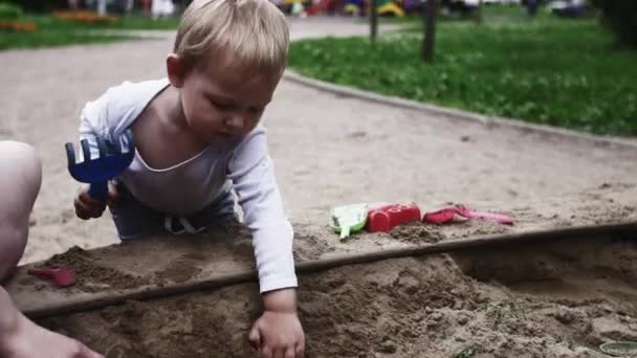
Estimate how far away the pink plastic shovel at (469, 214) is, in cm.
292.2
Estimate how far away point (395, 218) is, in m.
2.80
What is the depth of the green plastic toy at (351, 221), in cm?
278.9
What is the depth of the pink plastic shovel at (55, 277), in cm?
220.9
